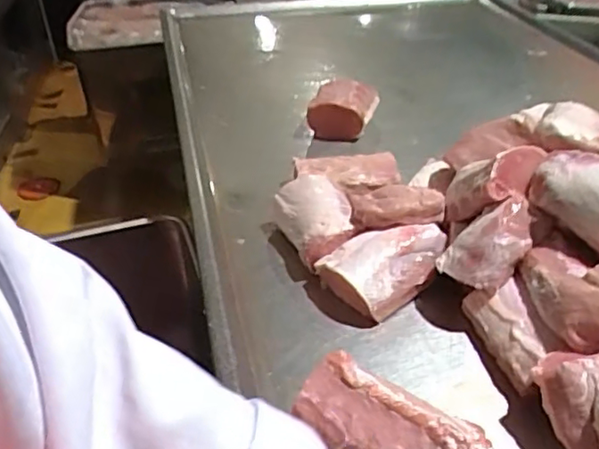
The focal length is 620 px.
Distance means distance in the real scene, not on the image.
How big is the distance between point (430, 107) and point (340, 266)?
688mm

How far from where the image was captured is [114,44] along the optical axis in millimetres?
2429

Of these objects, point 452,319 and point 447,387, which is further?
point 452,319

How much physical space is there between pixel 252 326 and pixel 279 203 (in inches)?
8.53

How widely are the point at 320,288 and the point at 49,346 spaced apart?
0.622 metres

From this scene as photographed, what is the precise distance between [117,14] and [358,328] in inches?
85.61

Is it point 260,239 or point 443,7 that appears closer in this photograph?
point 260,239

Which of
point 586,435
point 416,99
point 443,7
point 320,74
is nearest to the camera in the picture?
point 586,435

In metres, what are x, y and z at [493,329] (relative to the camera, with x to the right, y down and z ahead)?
(0.242, 0.131, 0.768)

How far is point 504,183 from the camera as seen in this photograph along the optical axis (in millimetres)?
815

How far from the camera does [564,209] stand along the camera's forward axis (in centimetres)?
77.4

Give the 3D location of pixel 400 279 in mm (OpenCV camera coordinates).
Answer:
(138, 75, 838)

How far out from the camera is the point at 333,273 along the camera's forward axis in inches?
33.85

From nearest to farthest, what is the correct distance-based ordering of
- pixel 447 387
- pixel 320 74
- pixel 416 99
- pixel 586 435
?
pixel 586 435, pixel 447 387, pixel 416 99, pixel 320 74

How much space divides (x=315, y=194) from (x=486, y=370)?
356 mm

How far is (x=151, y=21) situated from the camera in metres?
2.412

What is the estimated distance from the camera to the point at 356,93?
50.70 inches

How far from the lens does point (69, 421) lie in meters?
0.284

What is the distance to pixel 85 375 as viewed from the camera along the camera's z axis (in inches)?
11.75

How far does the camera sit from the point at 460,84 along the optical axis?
4.804 feet

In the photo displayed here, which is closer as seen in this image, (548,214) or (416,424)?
(416,424)

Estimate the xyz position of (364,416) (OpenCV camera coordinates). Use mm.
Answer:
(67, 199, 637)

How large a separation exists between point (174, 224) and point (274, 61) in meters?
0.702
